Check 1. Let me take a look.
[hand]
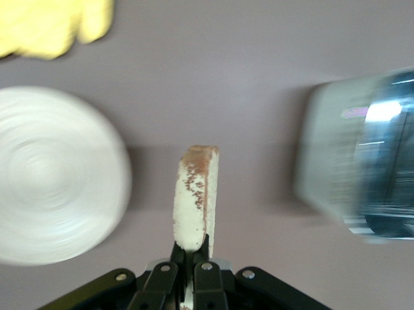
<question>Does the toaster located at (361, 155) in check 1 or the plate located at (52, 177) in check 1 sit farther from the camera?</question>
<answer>I'd go with the plate.</answer>
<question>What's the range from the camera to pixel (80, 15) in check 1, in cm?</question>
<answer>Its depth is about 40.5 cm.</answer>
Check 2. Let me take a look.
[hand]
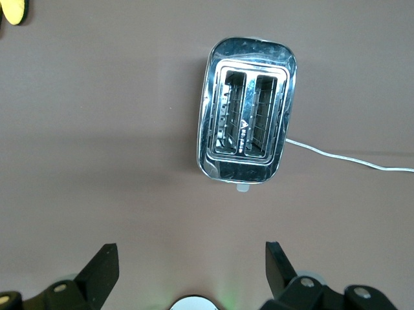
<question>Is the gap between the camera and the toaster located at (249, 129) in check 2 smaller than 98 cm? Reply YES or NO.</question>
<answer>YES</answer>
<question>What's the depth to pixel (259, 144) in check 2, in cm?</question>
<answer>It's roughly 49.3 cm from the lens.</answer>
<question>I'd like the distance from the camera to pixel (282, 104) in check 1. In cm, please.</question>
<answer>49.9 cm.</answer>
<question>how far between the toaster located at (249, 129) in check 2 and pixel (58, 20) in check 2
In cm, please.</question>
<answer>About 48.4 cm apart.</answer>
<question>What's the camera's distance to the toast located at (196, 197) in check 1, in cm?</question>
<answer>About 13.6 cm from the camera.</answer>
